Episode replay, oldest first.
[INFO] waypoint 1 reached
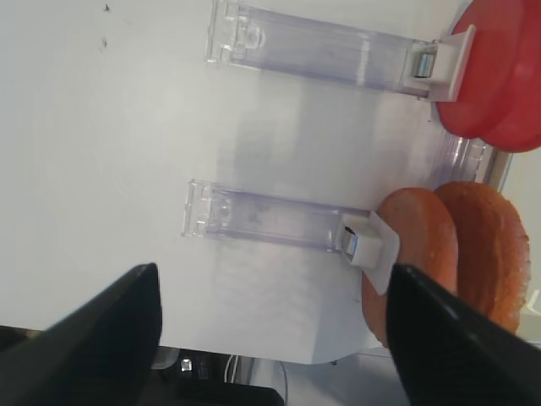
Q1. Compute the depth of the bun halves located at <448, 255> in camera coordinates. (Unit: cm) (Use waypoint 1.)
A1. 20.3 cm or so.

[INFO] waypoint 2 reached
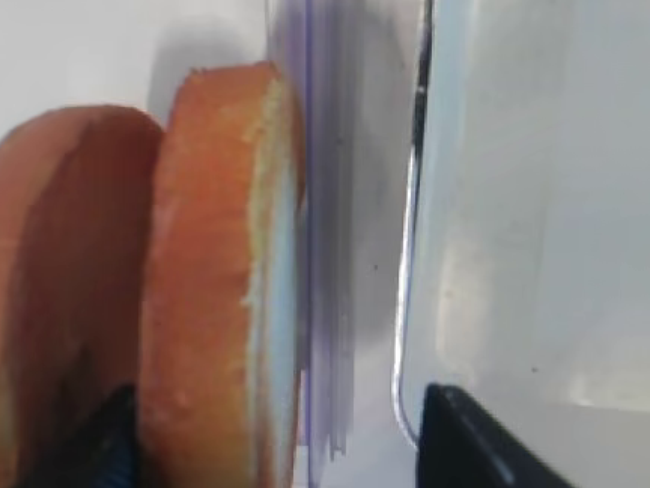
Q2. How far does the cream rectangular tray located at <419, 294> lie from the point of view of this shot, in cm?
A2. That's 19.3 cm.

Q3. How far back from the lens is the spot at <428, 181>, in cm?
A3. I'd say 17.9 cm.

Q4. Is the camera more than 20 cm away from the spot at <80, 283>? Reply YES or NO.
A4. NO

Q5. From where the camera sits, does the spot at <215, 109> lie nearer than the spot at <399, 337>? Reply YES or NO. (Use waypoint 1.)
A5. NO

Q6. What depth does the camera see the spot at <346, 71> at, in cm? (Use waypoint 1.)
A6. About 27.0 cm from the camera.

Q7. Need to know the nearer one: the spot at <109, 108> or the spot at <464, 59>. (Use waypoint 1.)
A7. the spot at <464, 59>

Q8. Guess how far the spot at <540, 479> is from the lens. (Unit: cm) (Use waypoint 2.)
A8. It's about 8.8 cm away.

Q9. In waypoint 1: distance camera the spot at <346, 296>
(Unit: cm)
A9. Roughly 30.9 cm from the viewpoint.

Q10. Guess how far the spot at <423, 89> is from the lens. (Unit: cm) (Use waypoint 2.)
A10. It's 16.8 cm away.

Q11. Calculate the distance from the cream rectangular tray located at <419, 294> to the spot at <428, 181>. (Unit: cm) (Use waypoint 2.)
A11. Close to 3.2 cm.

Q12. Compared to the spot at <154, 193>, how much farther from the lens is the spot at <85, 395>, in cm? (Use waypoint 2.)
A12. Approximately 2.3 cm.

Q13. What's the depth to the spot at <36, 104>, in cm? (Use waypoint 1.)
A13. Close to 26.3 cm.

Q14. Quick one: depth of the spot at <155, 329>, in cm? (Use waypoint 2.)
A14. Its depth is about 9.4 cm.

